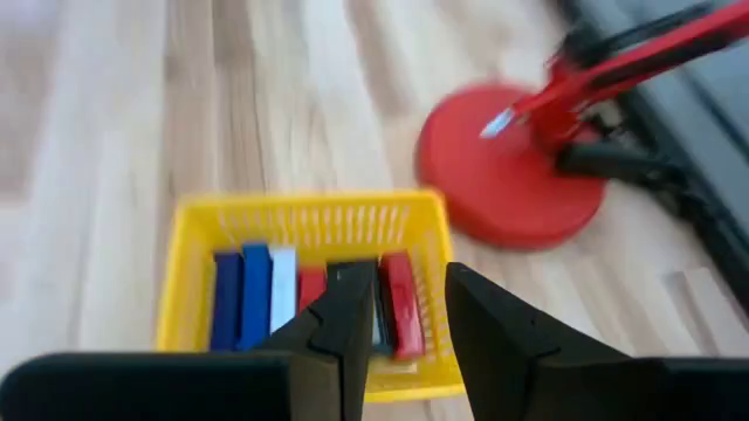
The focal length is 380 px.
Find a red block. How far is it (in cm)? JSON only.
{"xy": [396, 274], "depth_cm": 22.6}
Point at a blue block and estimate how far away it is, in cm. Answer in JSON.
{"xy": [255, 294], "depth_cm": 21.4}
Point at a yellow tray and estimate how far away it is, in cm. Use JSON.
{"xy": [342, 227], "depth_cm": 24.5}
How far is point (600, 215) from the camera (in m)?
0.30
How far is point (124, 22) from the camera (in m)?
0.35
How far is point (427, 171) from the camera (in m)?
0.28
